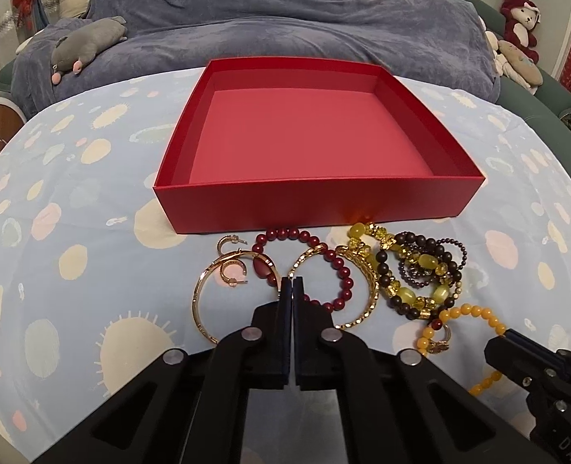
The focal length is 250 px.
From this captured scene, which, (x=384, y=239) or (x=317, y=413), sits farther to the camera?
(x=384, y=239)

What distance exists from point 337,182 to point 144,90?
0.383 metres

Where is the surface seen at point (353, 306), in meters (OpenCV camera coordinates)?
(0.042, 0.048, 0.152)

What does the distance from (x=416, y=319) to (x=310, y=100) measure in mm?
278

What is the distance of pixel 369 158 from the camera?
0.232m

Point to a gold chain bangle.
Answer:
(370, 300)

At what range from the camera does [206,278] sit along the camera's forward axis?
159 mm

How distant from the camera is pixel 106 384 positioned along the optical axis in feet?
0.359

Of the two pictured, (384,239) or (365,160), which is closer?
(384,239)

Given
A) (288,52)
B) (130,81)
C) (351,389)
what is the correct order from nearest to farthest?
(351,389)
(130,81)
(288,52)

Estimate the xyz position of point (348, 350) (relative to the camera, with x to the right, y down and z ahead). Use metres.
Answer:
(0.019, 0.037, 0.070)

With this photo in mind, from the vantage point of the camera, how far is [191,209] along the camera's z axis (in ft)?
0.502

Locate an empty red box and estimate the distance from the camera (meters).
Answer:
(317, 197), 0.157 meters

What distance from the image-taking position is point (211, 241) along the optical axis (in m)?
0.174

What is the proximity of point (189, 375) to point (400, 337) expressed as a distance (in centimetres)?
12.8

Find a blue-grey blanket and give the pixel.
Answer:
(292, 12)

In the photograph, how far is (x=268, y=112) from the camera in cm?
27.2

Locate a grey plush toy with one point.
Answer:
(86, 41)

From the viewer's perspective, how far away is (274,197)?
0.152 m

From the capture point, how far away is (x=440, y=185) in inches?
6.22

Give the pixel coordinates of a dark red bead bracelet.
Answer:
(344, 276)

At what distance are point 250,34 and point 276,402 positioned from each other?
955 millimetres
